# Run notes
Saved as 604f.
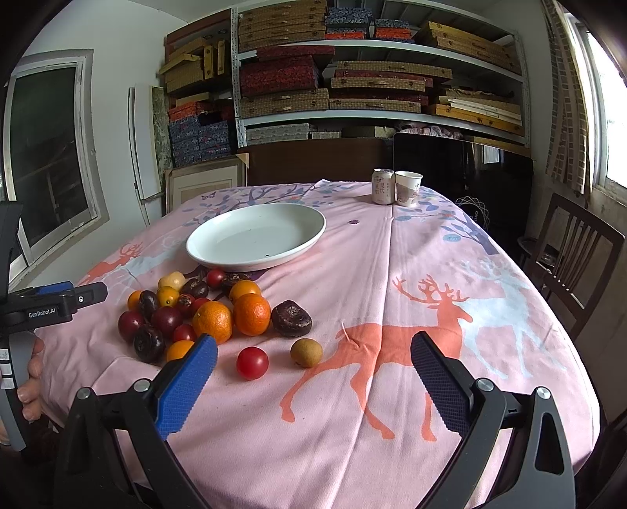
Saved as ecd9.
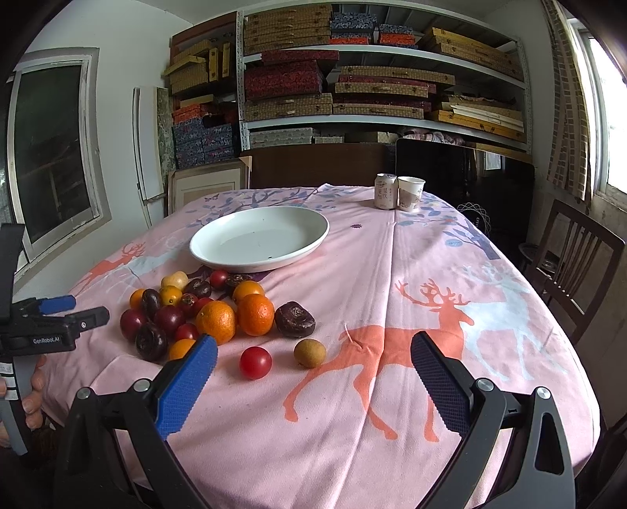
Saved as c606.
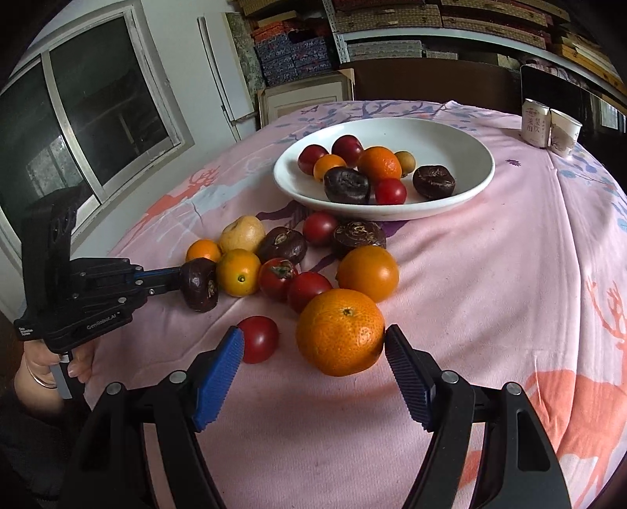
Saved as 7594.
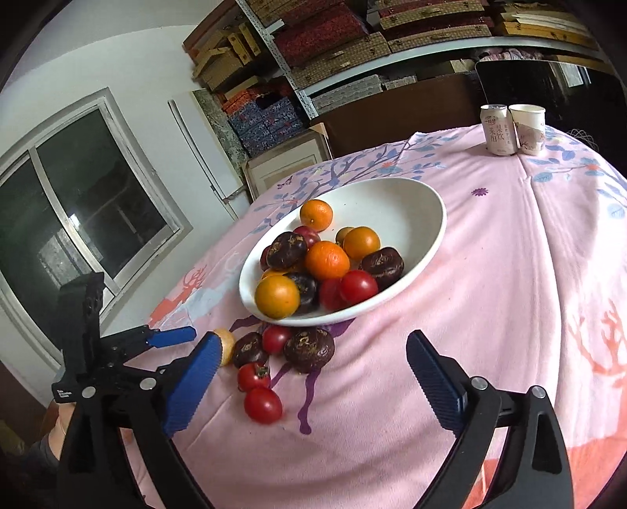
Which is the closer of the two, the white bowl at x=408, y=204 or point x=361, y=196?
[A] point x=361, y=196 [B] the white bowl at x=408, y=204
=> [B]
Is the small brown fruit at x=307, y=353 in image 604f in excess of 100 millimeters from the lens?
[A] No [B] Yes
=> [B]
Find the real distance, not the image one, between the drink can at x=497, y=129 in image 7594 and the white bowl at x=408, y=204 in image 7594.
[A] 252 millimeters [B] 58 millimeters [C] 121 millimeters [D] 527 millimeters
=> [A]
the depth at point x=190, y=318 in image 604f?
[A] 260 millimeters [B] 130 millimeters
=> [A]
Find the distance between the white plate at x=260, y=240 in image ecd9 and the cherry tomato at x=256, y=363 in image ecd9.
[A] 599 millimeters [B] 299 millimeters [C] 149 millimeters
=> [B]
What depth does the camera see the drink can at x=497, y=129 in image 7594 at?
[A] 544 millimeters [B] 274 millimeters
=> [B]
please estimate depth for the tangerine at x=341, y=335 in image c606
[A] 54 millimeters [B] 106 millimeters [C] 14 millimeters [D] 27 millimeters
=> [B]
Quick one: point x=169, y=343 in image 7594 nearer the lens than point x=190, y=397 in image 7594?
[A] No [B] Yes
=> [A]
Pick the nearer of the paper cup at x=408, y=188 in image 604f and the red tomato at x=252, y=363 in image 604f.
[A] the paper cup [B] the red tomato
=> [B]
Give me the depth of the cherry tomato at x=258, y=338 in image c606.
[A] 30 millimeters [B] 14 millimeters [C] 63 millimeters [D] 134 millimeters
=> [D]
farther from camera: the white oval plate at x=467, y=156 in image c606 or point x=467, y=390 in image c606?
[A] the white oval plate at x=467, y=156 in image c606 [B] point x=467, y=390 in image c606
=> [A]
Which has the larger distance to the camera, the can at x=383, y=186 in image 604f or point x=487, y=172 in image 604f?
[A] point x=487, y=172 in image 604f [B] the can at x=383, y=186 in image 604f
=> [A]
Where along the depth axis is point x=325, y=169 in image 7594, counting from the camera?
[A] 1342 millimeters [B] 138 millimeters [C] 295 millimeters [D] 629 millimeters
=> [D]
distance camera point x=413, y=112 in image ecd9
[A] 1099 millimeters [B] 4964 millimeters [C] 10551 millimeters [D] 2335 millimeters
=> [A]
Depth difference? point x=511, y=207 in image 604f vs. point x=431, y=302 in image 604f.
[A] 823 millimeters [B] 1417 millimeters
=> [A]
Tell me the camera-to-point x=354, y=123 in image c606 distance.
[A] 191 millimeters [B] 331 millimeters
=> [B]
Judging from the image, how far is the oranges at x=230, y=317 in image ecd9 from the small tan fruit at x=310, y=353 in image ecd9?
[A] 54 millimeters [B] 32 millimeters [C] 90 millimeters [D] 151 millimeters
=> [C]
